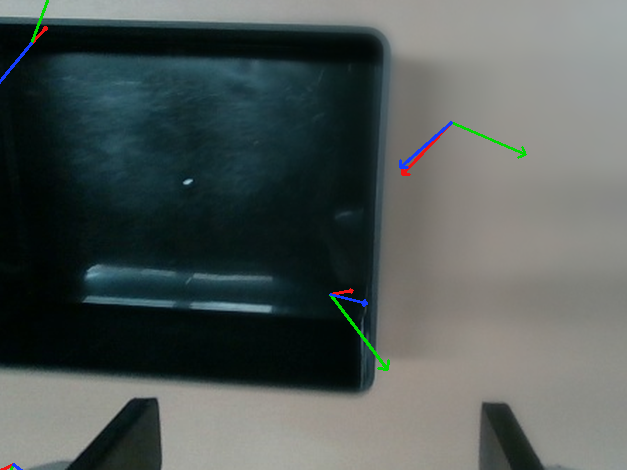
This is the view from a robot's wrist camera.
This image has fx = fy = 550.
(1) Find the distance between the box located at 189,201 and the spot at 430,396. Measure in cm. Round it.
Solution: 26 centimetres
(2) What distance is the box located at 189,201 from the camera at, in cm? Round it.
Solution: 45 centimetres
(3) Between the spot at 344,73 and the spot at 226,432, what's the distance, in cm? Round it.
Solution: 33 centimetres
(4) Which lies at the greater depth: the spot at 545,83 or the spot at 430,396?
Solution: the spot at 430,396
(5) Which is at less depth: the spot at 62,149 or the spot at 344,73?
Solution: the spot at 344,73
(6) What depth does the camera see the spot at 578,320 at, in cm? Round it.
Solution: 42 centimetres
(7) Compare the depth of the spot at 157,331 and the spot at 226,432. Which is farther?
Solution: the spot at 226,432
